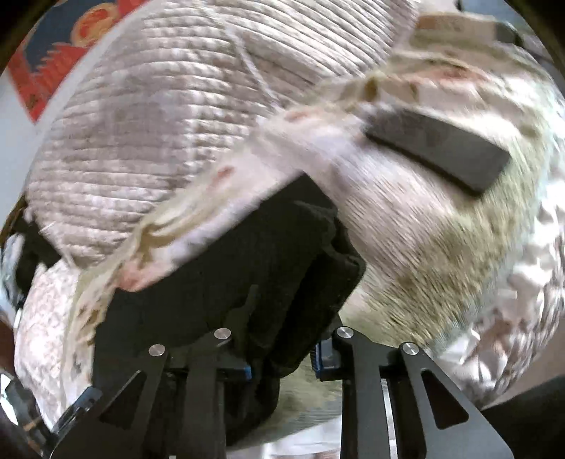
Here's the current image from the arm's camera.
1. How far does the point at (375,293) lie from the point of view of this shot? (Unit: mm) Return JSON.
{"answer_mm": 123}
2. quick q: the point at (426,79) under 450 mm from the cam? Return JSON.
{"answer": true}
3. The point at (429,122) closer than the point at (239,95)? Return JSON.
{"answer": true}
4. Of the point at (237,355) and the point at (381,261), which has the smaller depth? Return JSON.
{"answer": "point at (237,355)"}
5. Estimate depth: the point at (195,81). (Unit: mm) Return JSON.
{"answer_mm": 344}
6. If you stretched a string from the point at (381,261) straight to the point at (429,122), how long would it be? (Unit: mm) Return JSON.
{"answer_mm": 161}
